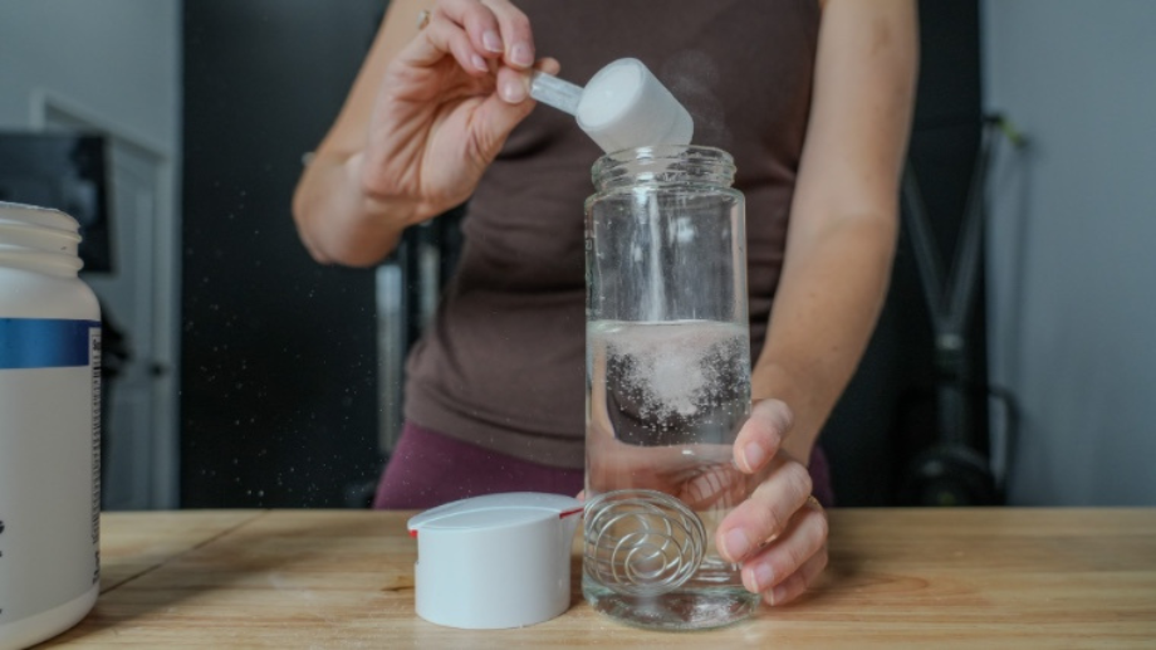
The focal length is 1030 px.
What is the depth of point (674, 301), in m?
0.46
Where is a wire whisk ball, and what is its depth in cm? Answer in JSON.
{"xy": [642, 542], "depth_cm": 44.6}
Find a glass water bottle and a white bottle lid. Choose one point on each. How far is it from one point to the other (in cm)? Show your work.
Glass water bottle: pixel (665, 387), depth ≈ 44.2 cm
White bottle lid: pixel (495, 560), depth ≈ 42.7 cm
Offset across the image ≈ 10.1 cm
Depth offset = 44.2 - 42.7 = 1.5 cm
Distance = √(offset across the image² + depth offset²) = √(10.1² + 1.5²) = 10.2 cm
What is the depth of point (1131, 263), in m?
0.79
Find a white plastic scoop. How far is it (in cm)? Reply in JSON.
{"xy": [620, 106], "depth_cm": 45.8}
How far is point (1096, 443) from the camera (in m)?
0.85
